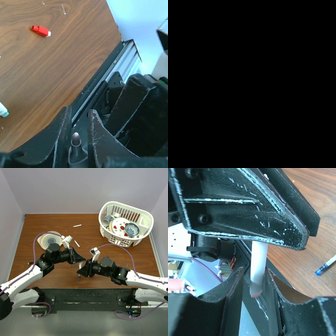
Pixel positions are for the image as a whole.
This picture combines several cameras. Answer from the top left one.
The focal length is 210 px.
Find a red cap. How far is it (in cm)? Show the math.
Pixel: (40, 30)
Edges: (32, 26), (50, 35)
Size in the image = √((50 − 32)² + (35 − 26)²) = 20 px
True size ≈ 3.9 cm
Depth = focal length × true size ÷ size in the image = 210 × 3.9 ÷ 20 = 41.0 cm
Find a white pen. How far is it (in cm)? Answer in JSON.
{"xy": [77, 164], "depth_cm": 12.4}
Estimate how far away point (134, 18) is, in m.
0.717
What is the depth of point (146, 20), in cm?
70.4
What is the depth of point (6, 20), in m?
0.355
